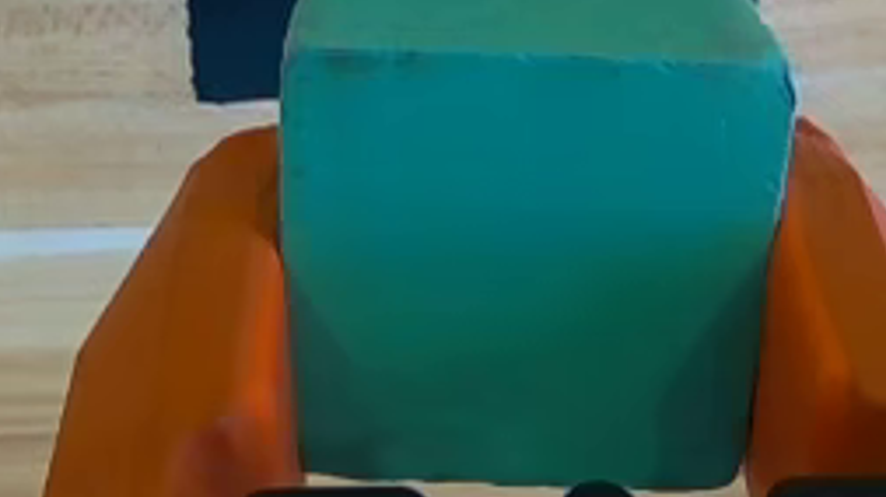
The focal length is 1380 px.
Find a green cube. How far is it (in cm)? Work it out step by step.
Location: (537, 113)
Opposite edges: (282, 194), (779, 212)
Apparent size = sqrt((779 - 282)**2 + (212 - 194)**2) = 497 px
Real size ~ 4.0 cm
Distance = focal length * real size / apparent size = 1380 * 4.0 / 497 = 11.1 cm
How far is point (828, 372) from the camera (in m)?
0.101
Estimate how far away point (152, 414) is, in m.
0.097
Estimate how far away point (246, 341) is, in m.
0.104
